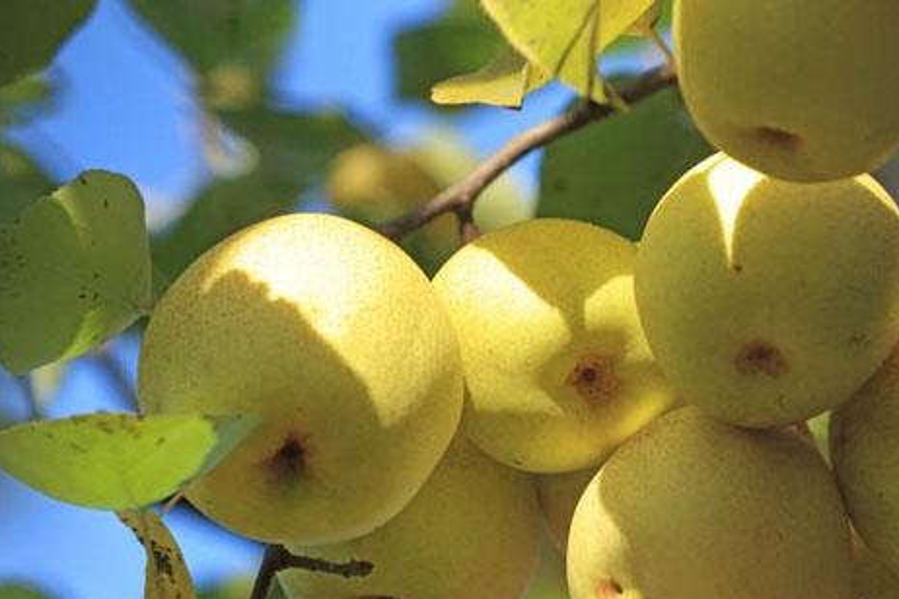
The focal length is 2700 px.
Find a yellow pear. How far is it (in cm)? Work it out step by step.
Position in the image: (306, 374)
Edges: (251, 226), (368, 529)
Size in the image = √((368 − 251)² + (529 − 226)²) = 325 px
Real size ≈ 7.0 cm
Distance = focal length × real size ÷ size in the image = 2700 × 7.0 ÷ 325 = 58.2 cm
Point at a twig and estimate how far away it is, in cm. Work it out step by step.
Position in the image: (520, 150)
Edges: (380, 232), (672, 69)
Size in the image = √((672 − 380)² + (232 − 69)²) = 334 px
Real size ≈ 8.7 cm
Distance = focal length × real size ÷ size in the image = 2700 × 8.7 ÷ 334 = 70.3 cm
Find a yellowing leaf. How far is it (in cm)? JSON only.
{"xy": [115, 454], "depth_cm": 54.3}
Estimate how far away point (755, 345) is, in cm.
59.3
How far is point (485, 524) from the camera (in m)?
0.640
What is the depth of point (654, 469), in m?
0.602
